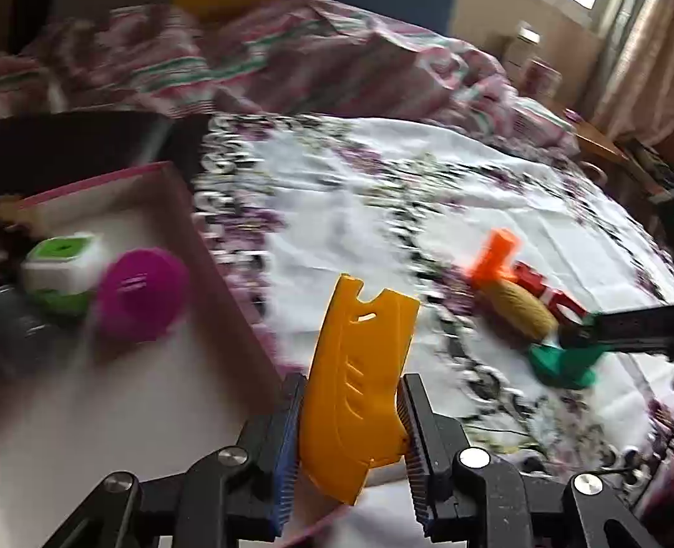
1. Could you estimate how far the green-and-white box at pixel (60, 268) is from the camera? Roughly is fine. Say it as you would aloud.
eighteen centimetres
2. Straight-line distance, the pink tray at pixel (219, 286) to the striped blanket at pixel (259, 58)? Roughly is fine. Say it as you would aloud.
fifty-eight centimetres
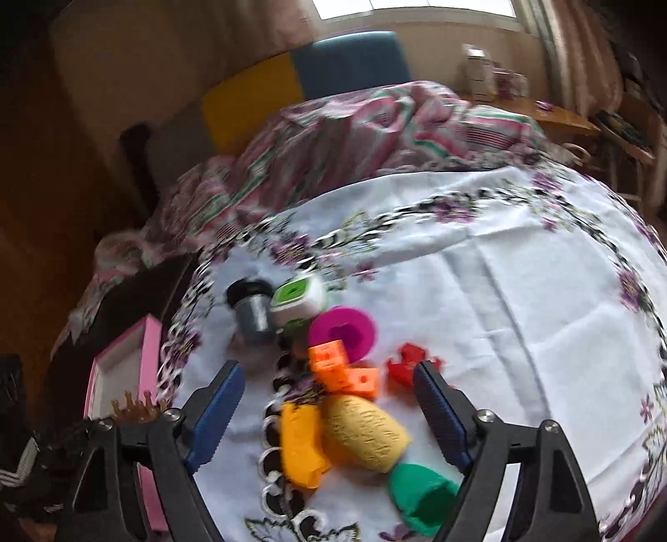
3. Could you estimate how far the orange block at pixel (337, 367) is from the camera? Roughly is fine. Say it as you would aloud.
seventeen centimetres
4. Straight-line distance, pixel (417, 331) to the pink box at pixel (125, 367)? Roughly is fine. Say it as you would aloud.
forty-three centimetres
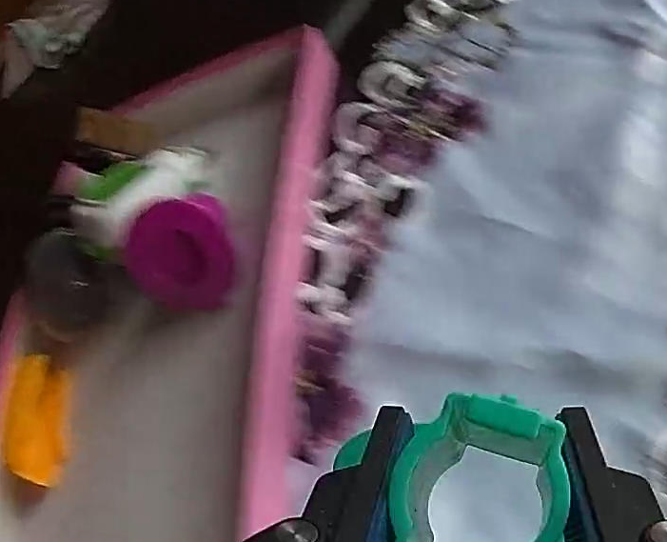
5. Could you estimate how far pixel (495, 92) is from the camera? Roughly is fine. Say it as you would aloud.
twenty-seven centimetres
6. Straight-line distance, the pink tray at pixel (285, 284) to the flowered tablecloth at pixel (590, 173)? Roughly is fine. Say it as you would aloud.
thirteen centimetres
